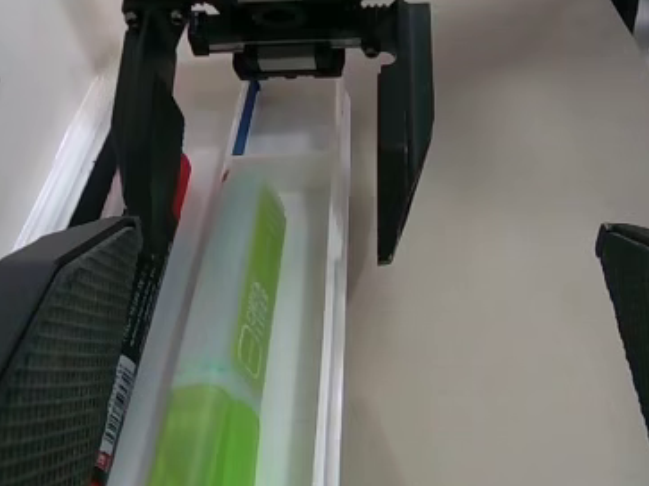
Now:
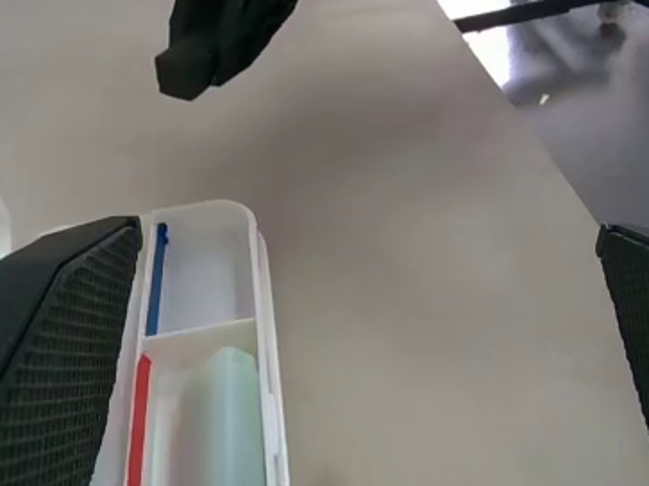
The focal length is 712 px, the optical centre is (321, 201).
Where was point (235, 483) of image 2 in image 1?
[299, 283]
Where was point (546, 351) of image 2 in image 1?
hidden
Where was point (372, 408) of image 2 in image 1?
[435, 241]
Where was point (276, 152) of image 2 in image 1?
hidden
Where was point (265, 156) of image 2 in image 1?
hidden
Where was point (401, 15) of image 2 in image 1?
out of view
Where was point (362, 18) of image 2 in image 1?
out of view
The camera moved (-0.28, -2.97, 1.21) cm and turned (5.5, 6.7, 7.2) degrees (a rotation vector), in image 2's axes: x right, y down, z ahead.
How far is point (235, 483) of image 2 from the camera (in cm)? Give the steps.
In image 1: (299, 283)
Lens distortion: small
With the camera's turn undone = (299, 283) rotated by (-5.5, -6.7, -7.2) degrees = (229, 362)
Parallax in y = 362 - 483 = -121 px
Pixels from centre = 362 - 201 = 161 px
Depth = (focal length * move down - pixels from centre * move ahead) / parallax = (712 * (-2.97) - 161 * 1.21) / (-121) = (-2114.64 - 194.81) / (-121) = -2309.45 / (-121) = 19.1 cm
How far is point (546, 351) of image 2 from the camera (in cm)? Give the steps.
In image 1: hidden, so can't triangulate
Estimated depth ≈ 21.4 cm
